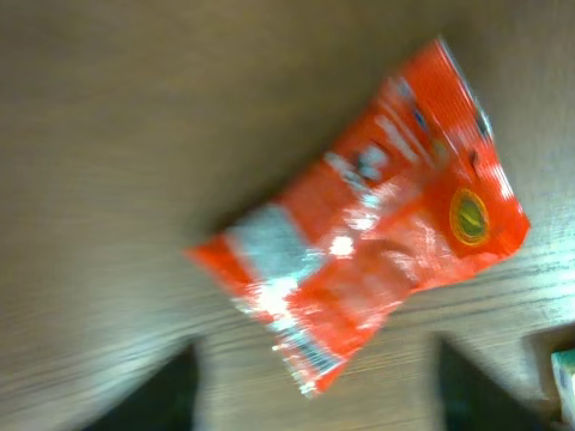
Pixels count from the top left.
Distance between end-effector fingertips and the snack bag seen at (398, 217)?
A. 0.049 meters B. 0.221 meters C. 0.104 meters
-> C. 0.104 meters
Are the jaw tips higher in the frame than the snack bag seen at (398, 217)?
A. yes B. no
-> B. no
